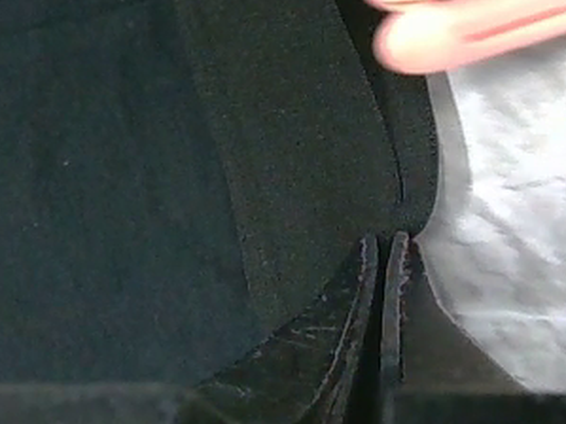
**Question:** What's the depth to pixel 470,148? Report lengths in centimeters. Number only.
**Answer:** 15.1

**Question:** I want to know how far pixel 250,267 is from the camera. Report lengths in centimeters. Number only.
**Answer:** 16.2

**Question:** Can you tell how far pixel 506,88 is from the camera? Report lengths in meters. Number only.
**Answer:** 0.147

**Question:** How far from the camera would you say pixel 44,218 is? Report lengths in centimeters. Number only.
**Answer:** 17.5

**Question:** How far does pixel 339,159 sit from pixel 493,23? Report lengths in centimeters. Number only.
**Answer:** 4.5

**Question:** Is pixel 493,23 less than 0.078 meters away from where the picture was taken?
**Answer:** no

